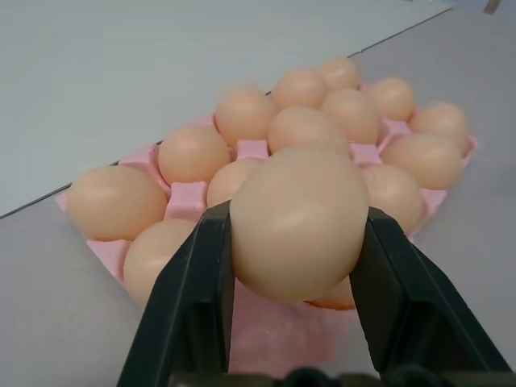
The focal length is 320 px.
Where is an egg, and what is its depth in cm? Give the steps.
Location: (114, 201)
Endpoints: (67, 203), (166, 203)
Apparent size = 166 - 67 = 99 px
True size ≈ 4.1 cm
Depth = focal length * true size / apparent size = 320 * 4.1 / 99 = 13.3 cm
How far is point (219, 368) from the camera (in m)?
0.069
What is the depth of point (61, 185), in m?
0.193
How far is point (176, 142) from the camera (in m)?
0.158
